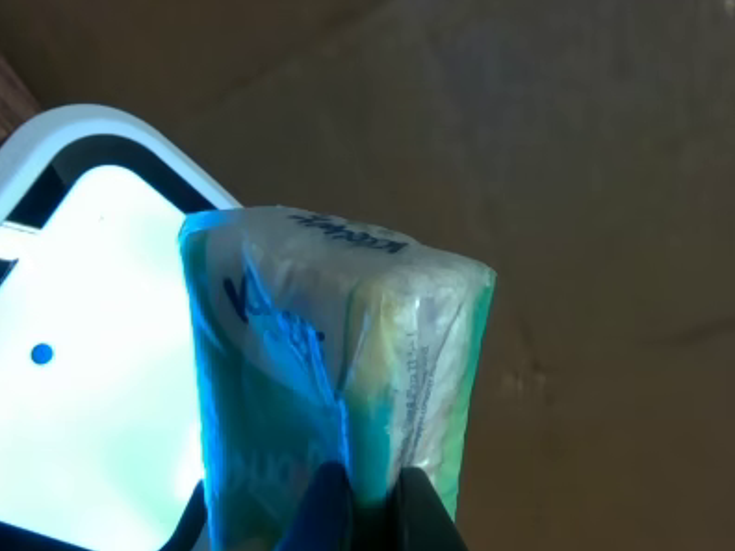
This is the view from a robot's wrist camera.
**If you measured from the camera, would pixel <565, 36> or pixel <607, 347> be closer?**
pixel <565, 36>

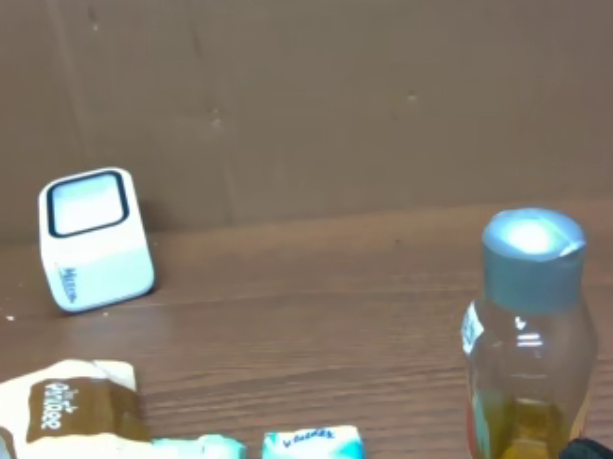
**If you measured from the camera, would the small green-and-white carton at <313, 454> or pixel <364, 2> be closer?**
small green-and-white carton at <313, 454>

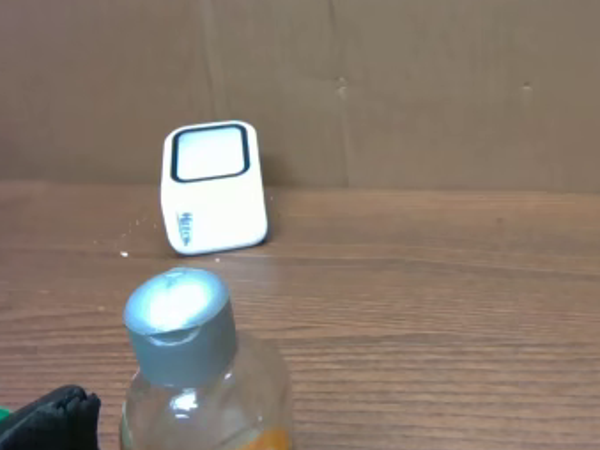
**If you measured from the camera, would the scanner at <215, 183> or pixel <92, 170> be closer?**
scanner at <215, 183>

